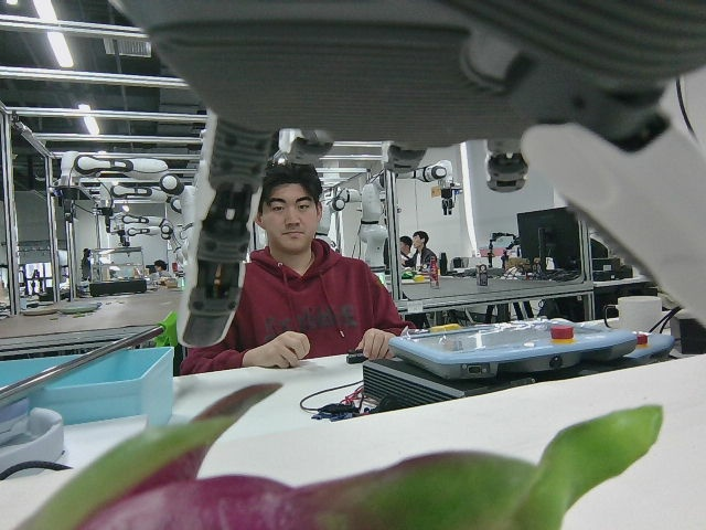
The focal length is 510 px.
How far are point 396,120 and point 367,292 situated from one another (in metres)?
1.391

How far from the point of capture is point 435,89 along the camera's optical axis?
8.7 centimetres

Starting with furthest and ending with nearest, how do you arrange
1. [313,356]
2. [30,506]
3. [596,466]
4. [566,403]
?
[313,356]
[566,403]
[30,506]
[596,466]

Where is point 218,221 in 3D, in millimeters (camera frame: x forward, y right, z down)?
(122, -33, -10)

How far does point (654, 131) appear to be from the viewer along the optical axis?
0.075 meters

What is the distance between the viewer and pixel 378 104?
3.61 inches

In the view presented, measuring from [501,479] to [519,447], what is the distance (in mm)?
300

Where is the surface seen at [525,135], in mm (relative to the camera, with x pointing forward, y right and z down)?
(88, 29, -22)

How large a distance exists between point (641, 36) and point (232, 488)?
10.9cm

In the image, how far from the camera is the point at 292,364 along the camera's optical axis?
1083 millimetres

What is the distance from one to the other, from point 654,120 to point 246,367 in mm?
1121

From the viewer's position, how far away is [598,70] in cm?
7.1

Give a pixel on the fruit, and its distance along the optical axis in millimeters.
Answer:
(331,497), 101 millimeters

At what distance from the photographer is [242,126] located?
10.1 cm

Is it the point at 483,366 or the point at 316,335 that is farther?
the point at 316,335

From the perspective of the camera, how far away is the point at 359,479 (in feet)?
0.338

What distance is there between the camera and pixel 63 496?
0.098 meters

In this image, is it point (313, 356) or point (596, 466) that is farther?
point (313, 356)

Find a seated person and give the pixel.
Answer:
(292, 297)
